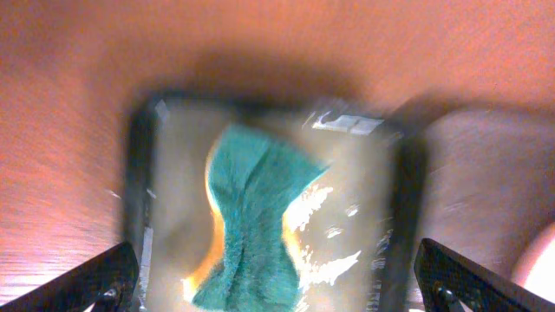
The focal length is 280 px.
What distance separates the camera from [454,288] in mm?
76

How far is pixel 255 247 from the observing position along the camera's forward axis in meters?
0.168

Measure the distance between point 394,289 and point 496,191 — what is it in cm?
11.9

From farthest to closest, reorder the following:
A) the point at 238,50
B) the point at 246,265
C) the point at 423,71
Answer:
the point at 423,71 > the point at 238,50 > the point at 246,265

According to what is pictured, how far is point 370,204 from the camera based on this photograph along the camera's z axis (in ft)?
0.691

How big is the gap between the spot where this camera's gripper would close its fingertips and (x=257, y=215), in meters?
0.072

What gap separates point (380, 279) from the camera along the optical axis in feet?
0.710

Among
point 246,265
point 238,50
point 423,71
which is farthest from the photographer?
point 423,71

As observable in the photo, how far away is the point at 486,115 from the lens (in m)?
0.215

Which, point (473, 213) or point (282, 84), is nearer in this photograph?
point (282, 84)

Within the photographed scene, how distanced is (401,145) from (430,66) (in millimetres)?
65

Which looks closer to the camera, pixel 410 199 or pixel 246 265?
pixel 246 265

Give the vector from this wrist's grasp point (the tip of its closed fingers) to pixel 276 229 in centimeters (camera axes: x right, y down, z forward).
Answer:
(0.0, 1.0, 7.5)

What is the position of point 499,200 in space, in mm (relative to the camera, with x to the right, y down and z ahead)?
(184, 37, 231)

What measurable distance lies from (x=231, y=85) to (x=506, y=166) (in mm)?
230

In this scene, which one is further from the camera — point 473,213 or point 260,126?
point 473,213

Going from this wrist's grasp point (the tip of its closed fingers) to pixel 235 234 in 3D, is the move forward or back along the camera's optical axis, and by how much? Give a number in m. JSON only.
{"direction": "forward", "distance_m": 0.070}

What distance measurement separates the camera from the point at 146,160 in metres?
0.180

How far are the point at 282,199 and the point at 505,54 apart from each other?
0.702 feet

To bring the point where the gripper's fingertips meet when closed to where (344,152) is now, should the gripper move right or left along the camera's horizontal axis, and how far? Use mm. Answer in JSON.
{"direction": "right", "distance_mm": 49}

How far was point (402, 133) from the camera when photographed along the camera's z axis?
205 mm

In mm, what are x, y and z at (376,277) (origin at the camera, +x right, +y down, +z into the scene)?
(76, 94, 217)

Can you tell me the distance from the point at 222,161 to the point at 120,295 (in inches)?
3.40

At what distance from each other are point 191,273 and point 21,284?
0.353ft

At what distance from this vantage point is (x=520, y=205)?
0.235 meters

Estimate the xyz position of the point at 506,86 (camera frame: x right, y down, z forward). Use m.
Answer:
(0.183, -0.056, 0.224)

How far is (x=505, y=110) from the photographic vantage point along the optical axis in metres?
0.223
